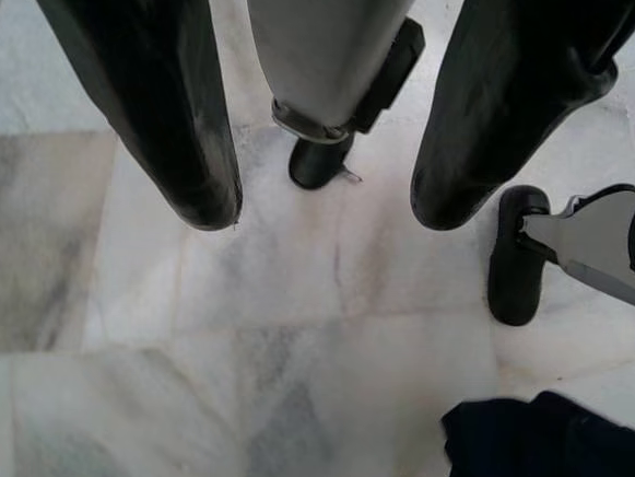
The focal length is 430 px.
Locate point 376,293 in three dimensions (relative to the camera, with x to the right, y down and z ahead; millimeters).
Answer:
(83, 78, 618)

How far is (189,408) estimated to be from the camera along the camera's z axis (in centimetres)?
61.1

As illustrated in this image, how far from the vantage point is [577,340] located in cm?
61.3

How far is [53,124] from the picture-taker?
0.65 meters

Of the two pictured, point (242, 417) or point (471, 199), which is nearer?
point (471, 199)

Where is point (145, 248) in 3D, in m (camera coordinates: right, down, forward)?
(-0.247, 0.015, 0.629)

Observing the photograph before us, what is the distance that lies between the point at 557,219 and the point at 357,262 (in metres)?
0.26

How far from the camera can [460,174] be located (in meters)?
0.08

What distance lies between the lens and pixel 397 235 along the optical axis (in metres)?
0.63

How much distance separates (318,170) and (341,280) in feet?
0.52

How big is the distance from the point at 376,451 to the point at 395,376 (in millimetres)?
105

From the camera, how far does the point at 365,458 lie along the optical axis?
0.60 m

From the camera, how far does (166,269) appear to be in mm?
624

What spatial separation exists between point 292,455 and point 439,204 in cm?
59.8

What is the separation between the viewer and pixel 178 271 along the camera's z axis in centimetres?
62.3

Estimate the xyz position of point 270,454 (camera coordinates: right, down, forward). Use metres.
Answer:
(-0.066, 0.300, 0.602)

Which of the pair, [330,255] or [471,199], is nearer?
[471,199]

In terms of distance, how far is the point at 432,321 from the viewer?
61.7 cm

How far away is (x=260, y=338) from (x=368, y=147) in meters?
0.32

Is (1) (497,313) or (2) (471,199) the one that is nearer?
(2) (471,199)

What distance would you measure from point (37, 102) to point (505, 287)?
2.390ft
